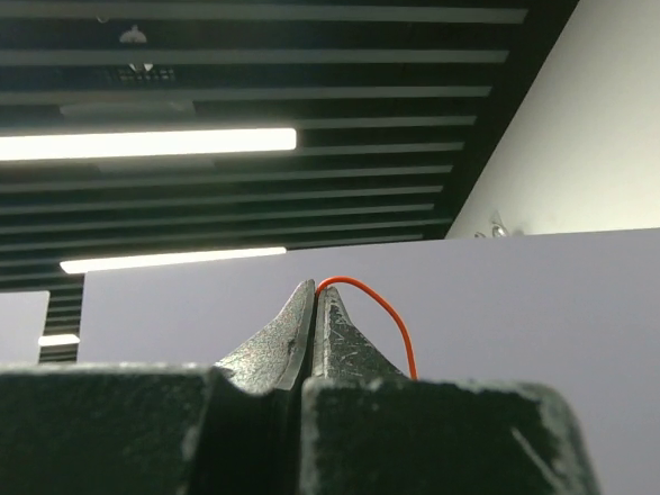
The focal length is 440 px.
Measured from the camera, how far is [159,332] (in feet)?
2.301

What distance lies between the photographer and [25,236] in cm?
199.5

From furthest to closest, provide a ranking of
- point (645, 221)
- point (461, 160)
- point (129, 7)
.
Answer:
point (461, 160), point (129, 7), point (645, 221)

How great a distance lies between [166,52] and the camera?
4.257 feet

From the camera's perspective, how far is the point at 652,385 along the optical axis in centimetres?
73.4

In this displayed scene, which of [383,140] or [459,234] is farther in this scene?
[459,234]

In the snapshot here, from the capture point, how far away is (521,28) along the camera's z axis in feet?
4.541

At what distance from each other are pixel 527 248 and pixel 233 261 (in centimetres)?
53.9

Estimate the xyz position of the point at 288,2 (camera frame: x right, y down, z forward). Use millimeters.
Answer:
(-119, -700, 1246)

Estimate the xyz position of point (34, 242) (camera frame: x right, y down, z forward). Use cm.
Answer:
(-134.6, -2.4, 200.8)

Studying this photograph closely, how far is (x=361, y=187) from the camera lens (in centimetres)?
196.0

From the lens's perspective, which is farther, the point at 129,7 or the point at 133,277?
the point at 129,7

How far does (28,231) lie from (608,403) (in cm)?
218.6

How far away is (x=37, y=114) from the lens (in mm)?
1500

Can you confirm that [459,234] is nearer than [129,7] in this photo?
No

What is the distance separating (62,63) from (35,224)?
0.910m

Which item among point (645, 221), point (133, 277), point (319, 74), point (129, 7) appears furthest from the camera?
point (319, 74)

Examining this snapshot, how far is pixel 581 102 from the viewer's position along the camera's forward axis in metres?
1.300

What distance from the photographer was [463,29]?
1469 mm

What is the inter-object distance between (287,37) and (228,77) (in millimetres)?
232

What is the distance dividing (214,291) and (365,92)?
102.5cm

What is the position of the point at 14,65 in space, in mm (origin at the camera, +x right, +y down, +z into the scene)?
(-976, -562, 1357)

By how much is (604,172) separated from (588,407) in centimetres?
80.4
